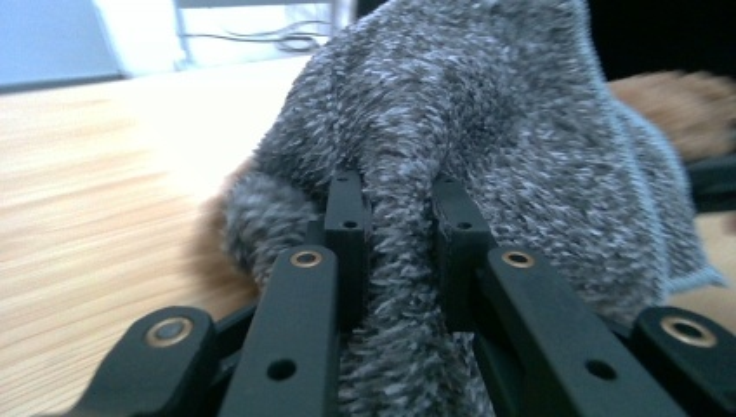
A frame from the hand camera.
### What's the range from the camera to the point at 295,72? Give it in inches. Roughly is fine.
That's 17 in.

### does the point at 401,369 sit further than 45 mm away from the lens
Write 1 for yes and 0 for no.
1

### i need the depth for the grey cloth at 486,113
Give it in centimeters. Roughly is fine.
13 cm or so.

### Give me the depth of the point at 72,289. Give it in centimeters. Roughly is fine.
It's roughly 21 cm from the lens.

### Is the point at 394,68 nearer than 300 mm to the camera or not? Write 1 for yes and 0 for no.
1

